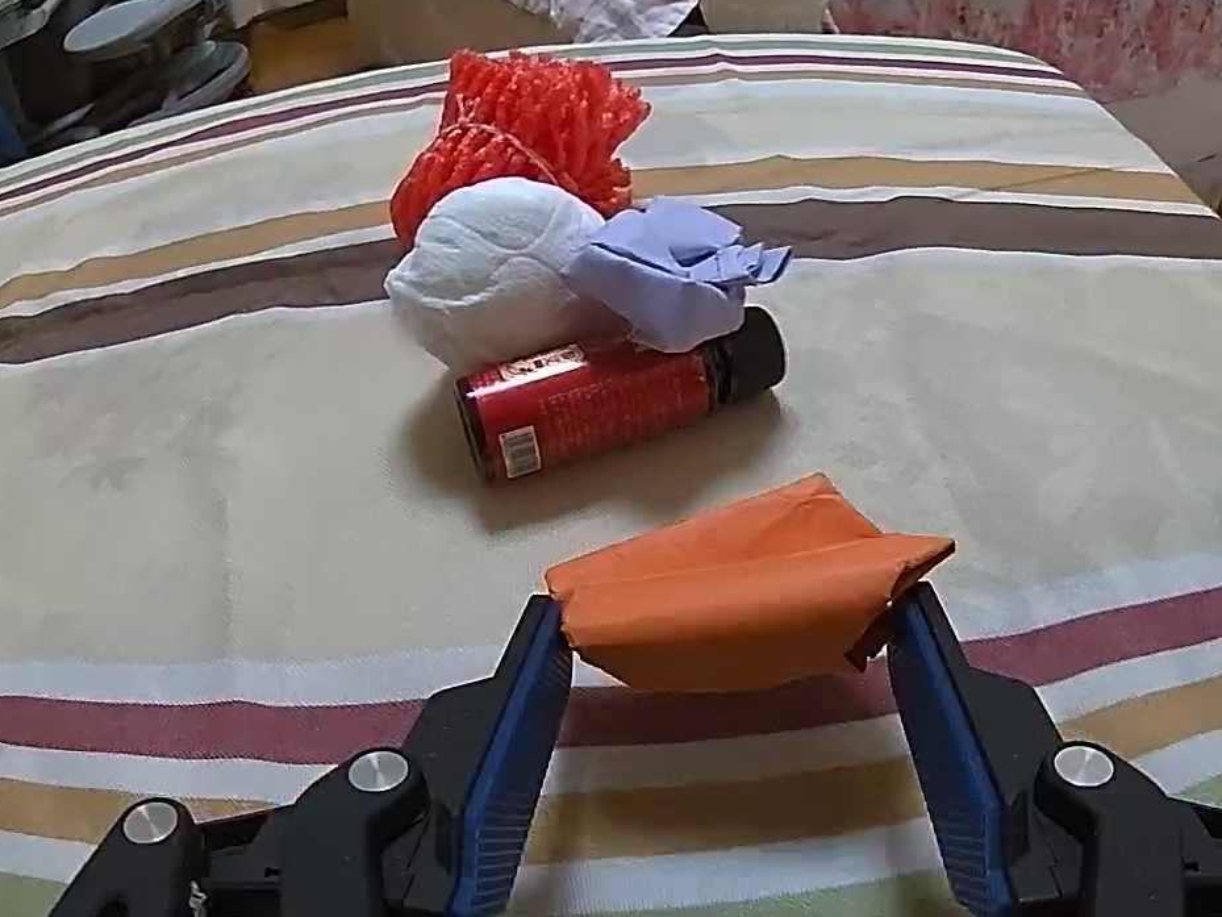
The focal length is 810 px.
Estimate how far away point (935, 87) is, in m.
0.330
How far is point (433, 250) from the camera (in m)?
0.153
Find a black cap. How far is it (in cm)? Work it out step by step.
Position in the image: (757, 358)
Edges: (749, 307), (753, 393)
Span in pixels = sqrt((753 - 749)^2 + (393 - 307)^2) = 86 px
Physical span: about 1.9 cm
Distance from the camera = focal length * physical span / span in pixels = 810 * 1.9 / 86 = 17.9 cm
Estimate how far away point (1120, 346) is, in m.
0.208
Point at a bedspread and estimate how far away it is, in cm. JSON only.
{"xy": [92, 501], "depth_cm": 15.7}
